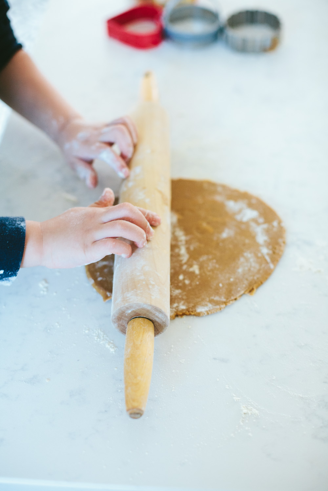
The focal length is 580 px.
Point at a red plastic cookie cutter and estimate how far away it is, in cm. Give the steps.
Position in the image: (132, 18)
Edge pixels: (107, 29), (162, 24)
Span in pixels = √((162 − 107)² + (29 − 24)²) = 55 px
Actual span ≈ 8.1 cm
Depth = focal length × actual span ÷ span in pixels = 580 × 8.1 ÷ 55 = 85.4 cm
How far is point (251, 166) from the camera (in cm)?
65.1
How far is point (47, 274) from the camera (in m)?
0.546
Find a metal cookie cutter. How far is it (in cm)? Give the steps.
Position in the image: (253, 31)
Edge pixels: (224, 31), (279, 31)
Span in pixels = 279 − 224 = 55 px
Actual span ≈ 8.0 cm
Depth = focal length × actual span ÷ span in pixels = 580 × 8.0 ÷ 55 = 84.4 cm
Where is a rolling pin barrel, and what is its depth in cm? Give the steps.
Position in the image: (151, 259)
Edge pixels: (136, 416), (153, 77)
Span in pixels = √((153 − 136)² + (416 − 77)²) = 339 px
Actual span ≈ 28.7 cm
Depth = focal length × actual span ÷ span in pixels = 580 × 28.7 ÷ 339 = 49.1 cm
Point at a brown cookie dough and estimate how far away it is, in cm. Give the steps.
Position in the image: (211, 247)
Edge pixels: (105, 300), (277, 216)
Span in pixels = √((277 − 105)² + (300 − 216)²) = 191 px
Actual span ≈ 18.4 cm
Depth = focal length × actual span ÷ span in pixels = 580 × 18.4 ÷ 191 = 55.9 cm
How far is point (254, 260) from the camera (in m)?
0.546
